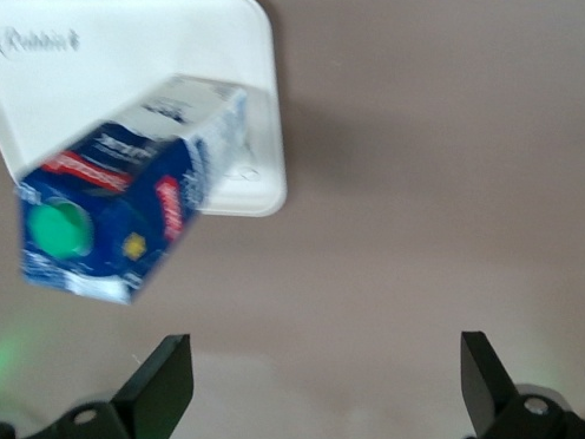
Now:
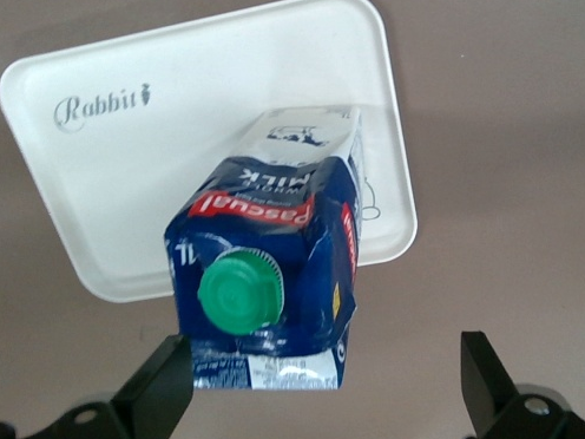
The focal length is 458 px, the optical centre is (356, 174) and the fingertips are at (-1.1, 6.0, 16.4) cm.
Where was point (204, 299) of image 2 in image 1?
[34, 229]
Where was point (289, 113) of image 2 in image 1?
[183, 85]
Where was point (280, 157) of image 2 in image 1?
[144, 128]
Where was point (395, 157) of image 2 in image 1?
[272, 134]
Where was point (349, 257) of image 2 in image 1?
[165, 218]
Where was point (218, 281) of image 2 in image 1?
[43, 220]
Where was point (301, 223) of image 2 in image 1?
[121, 190]
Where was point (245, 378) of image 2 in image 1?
[70, 286]
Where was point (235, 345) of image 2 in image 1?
[58, 263]
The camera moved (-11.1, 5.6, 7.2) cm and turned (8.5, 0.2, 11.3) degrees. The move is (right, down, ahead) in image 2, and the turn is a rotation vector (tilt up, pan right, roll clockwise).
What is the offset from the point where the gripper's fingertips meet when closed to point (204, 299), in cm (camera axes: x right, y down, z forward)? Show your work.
In image 1: (34, 229)
Lens distortion: small
Without the rotation = (34, 229) rotated by (-8.5, -0.2, -11.3) degrees = (43, 365)
Shift in x = 43 - 204 = -161 px
Pixels from centre = 43 - 356 = -313 px
Depth = (focal length * move right - pixels from centre * move ahead) / shift = (458 * (-11.1) - (-313) * 7.2) / (-161) = (-5083.8 - (-2253.6)) / (-161) = -2830.2 / (-161) = 17.6 cm
Right of the camera = (x - centre x) * depth / focal length = (204 - 356) * 17.6 / 458 = -5.8 cm
Down from the camera = (y - centre y) * depth / focal length = (299 - 174) * 17.6 / 458 = 4.8 cm
From the fingertips = (right, down, depth) - fingertips = (-5.8, 4.8, 17.6) - (-1.1, 6.0, 16.4) = (-4.7, -1.2, 1.2) cm
Is that point where the fingertips would close? maybe
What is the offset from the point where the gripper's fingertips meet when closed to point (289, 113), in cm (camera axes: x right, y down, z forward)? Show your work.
In image 1: (183, 85)
Lens distortion: small
Without the rotation = (183, 85) rotated by (-8.5, -0.2, -11.3) degrees = (176, 189)
Shift in x = 176 - 289 = -113 px
Pixels from centre = 176 - 356 = -180 px
Depth = (focal length * move right - pixels from centre * move ahead) / shift = (458 * (-11.1) - (-180) * 7.2) / (-113) = (-5083.8 - (-1296)) / (-113) = -3787.8 / (-113) = 33.5 cm
Right of the camera = (x - centre x) * depth / focal length = (289 - 356) * 33.5 / 458 = -4.9 cm
Down from the camera = (y - centre y) * depth / focal length = (113 - 174) * 33.5 / 458 = -4.5 cm
From the fingertips = (right, down, depth) - fingertips = (-4.9, -4.5, 33.5) - (-1.1, 6.0, 16.4) = (-3.8, -10.5, 17.1) cm
Is that point where the fingertips would close? no
